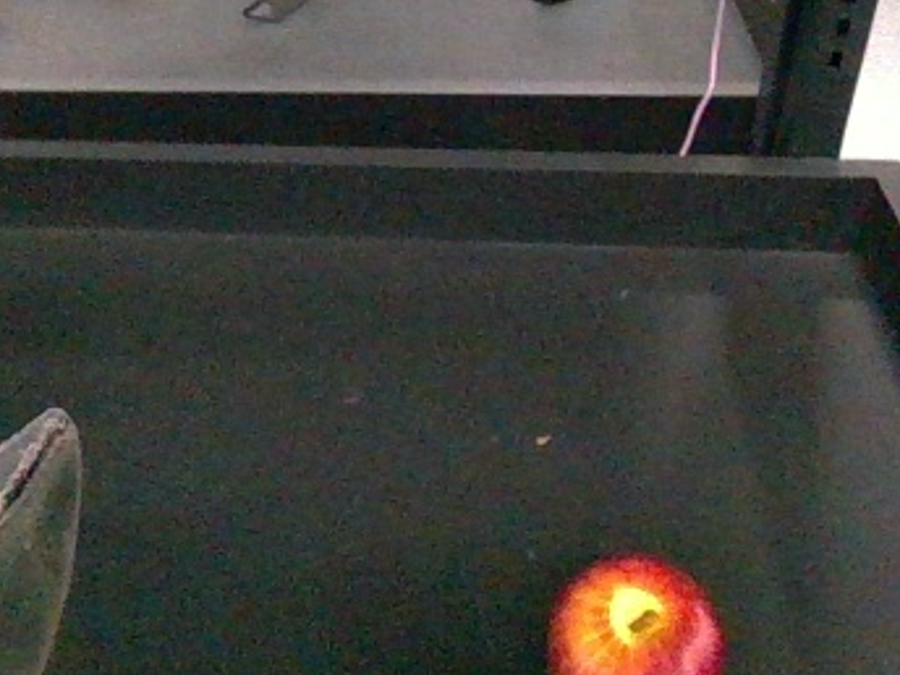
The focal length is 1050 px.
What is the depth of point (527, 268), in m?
0.794
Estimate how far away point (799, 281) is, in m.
0.776
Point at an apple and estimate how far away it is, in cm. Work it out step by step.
Location: (637, 650)
Opposite edges: (550, 651), (723, 651)
Apparent size = 723 - 550 = 173 px
Actual size ≈ 7.6 cm
Distance = focal length · actual size / apparent size = 1050 · 7.6 / 173 = 46.1 cm
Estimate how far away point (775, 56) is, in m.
0.785
